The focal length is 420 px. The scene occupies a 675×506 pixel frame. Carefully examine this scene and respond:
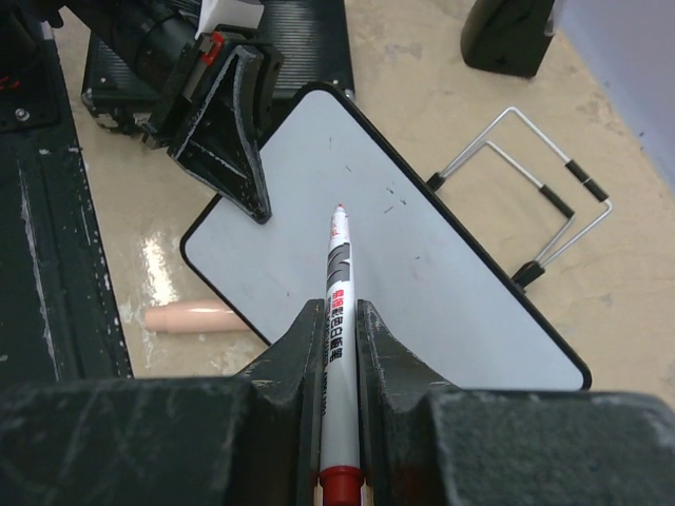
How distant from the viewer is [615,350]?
472mm

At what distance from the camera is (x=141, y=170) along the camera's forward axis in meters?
0.475

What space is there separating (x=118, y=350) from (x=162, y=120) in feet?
0.811

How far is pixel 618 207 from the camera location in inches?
21.19

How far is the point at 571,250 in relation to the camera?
1.665 feet

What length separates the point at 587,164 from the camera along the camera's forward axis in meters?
0.555

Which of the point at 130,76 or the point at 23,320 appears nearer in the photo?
the point at 23,320

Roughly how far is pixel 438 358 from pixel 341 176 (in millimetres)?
153

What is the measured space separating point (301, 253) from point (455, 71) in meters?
0.414

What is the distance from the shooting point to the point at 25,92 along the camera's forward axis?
1.559ft

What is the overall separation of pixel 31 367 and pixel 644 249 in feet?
2.298

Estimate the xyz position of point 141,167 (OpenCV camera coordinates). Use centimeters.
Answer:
(-23.6, -10.7, 47.6)

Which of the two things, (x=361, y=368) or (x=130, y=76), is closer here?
(x=361, y=368)

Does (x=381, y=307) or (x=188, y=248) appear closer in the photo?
(x=381, y=307)

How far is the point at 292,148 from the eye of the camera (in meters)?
0.291

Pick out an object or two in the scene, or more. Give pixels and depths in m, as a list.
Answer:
- white marker (340, 276): 0.147 m

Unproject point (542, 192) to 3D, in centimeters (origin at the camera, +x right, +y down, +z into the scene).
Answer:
(25.1, -8.6, 52.6)

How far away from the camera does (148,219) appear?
456 mm
